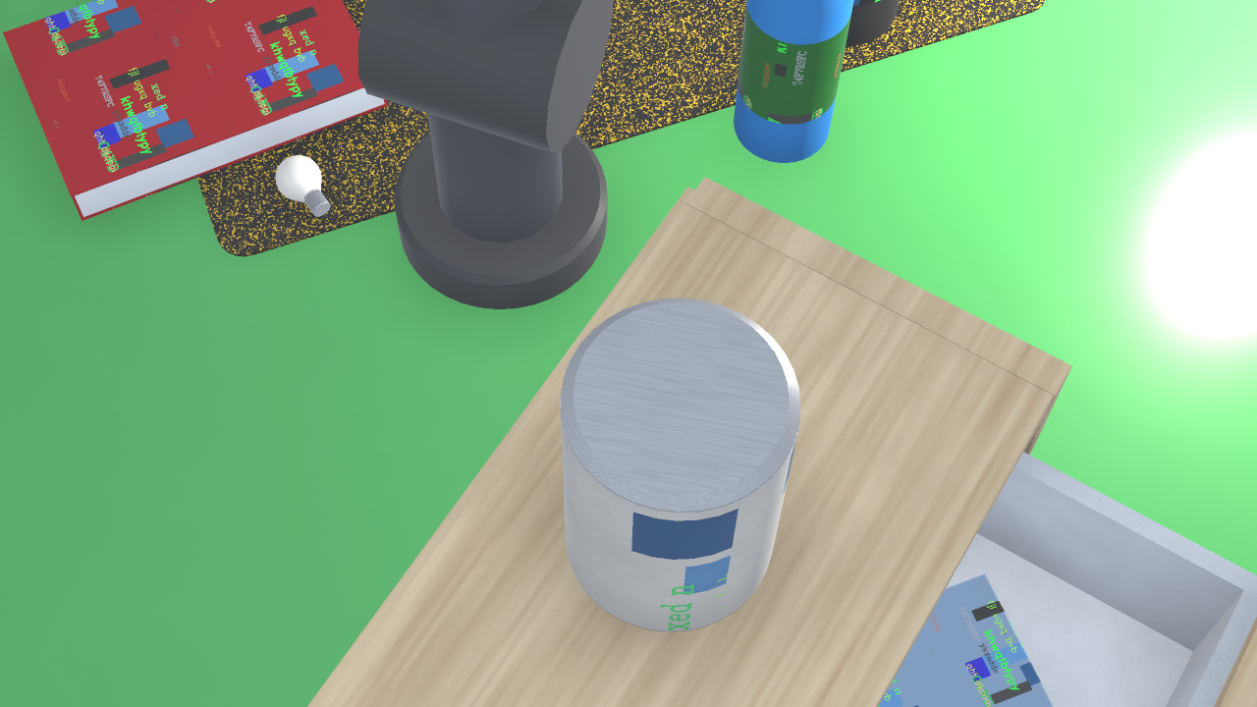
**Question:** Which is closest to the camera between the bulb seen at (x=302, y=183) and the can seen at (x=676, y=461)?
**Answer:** can

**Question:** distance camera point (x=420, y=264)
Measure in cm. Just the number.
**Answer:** 106

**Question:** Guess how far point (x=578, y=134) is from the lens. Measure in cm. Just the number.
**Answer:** 113

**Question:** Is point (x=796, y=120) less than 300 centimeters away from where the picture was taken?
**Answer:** yes

